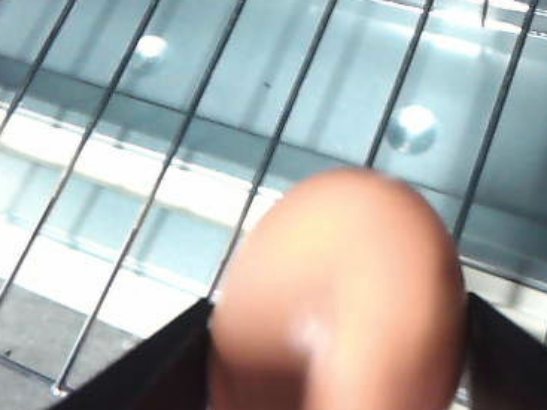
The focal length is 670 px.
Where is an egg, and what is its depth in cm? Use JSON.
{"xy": [334, 366], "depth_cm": 9.1}
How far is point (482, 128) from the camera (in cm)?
21.5
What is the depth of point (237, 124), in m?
0.230
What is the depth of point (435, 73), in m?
0.226
